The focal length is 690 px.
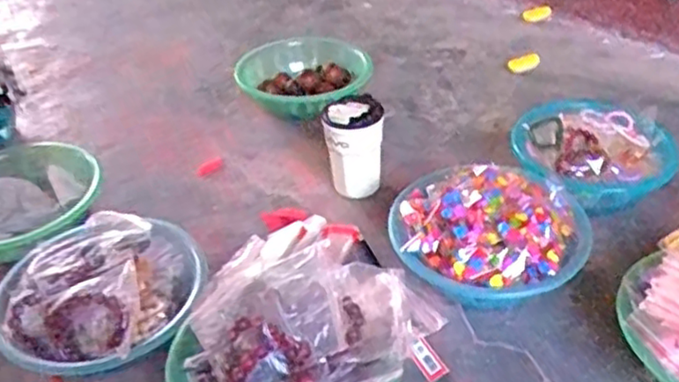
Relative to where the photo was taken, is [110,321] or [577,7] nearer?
[110,321]

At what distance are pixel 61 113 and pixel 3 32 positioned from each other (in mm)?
548

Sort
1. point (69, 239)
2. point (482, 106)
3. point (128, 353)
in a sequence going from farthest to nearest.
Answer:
point (482, 106) → point (69, 239) → point (128, 353)

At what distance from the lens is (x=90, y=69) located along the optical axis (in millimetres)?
1433

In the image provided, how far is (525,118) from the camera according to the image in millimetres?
1018

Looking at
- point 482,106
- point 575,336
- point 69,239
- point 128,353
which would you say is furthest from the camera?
point 482,106

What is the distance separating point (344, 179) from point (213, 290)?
323 mm

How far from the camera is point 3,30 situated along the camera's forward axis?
1.730 metres

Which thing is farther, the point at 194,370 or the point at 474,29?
the point at 474,29

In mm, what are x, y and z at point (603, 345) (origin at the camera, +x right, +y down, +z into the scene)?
(306, 179, 790)

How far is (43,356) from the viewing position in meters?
0.772

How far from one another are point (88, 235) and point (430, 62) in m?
0.758

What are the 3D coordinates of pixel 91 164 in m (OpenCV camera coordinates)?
(-0.371, -0.040, 1.043)

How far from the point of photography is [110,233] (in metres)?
0.878

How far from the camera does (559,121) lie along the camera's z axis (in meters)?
1.003

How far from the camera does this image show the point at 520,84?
4.172 ft

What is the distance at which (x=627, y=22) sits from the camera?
1.417 m

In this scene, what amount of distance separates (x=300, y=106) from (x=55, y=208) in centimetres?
41.6

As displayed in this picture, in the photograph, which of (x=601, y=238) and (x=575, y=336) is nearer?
(x=575, y=336)

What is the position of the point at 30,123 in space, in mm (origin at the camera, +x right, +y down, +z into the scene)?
(-593, -129, 1344)

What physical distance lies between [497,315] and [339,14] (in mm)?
992

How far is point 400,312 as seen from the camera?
712 mm

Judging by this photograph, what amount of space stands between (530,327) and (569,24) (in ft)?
2.876
